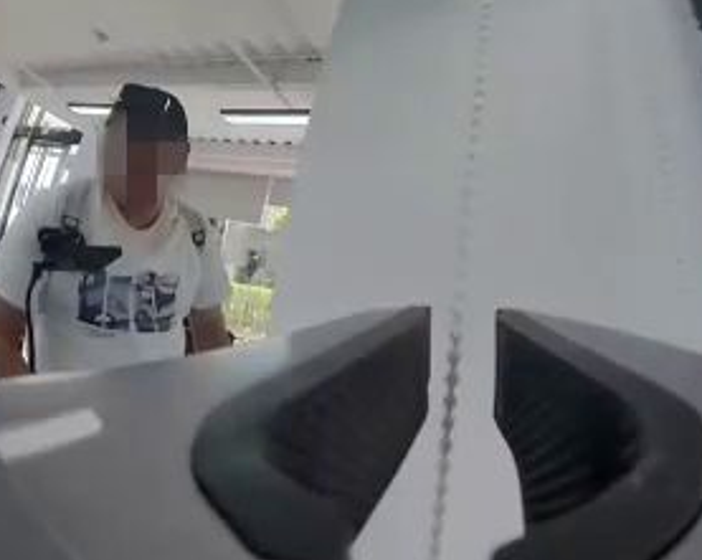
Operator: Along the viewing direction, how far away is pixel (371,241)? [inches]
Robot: about 7.1 in
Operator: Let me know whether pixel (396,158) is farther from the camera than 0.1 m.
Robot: yes
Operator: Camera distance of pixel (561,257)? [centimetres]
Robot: about 14.2 cm
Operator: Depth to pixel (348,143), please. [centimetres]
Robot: about 18.8 cm
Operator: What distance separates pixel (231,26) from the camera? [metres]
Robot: about 2.279 m
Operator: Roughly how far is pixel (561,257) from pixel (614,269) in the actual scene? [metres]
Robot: about 0.023 m
